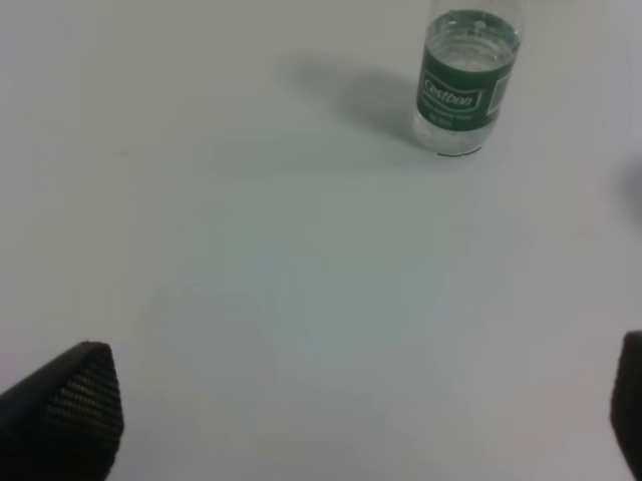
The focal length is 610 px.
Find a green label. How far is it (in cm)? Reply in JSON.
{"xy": [450, 97], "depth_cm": 38.3}
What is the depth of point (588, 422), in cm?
30.9
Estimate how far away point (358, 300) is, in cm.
35.6
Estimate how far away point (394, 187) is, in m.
0.412
